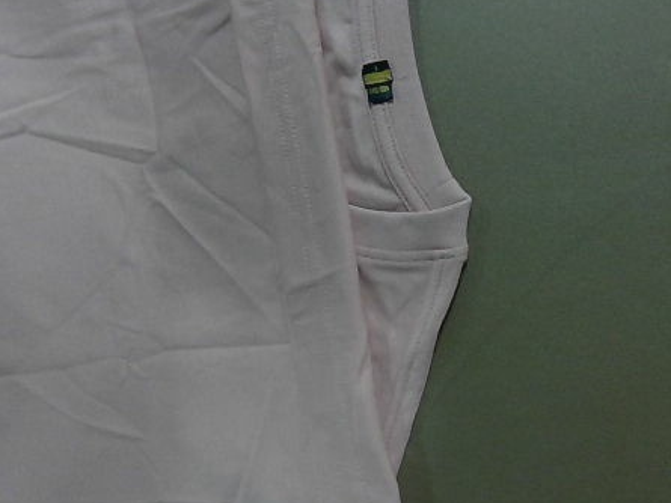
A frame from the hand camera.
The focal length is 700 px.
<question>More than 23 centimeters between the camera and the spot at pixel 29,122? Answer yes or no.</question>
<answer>yes</answer>
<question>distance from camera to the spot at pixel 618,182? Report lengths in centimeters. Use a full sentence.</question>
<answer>The camera is separated from the spot at pixel 618,182 by 26.5 centimeters.</answer>
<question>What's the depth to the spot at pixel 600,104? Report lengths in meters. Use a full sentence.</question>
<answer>The distance between the lens and the spot at pixel 600,104 is 0.267 meters.</answer>
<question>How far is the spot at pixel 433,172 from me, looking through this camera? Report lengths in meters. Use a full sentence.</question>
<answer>The spot at pixel 433,172 has a depth from the camera of 0.287 meters.</answer>
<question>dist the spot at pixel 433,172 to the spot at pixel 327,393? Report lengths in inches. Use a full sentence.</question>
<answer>The vector from the spot at pixel 433,172 to the spot at pixel 327,393 has a length of 4.1 inches.</answer>
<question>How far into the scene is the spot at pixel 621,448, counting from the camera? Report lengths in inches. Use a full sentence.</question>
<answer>The spot at pixel 621,448 is at a depth of 10.5 inches.</answer>
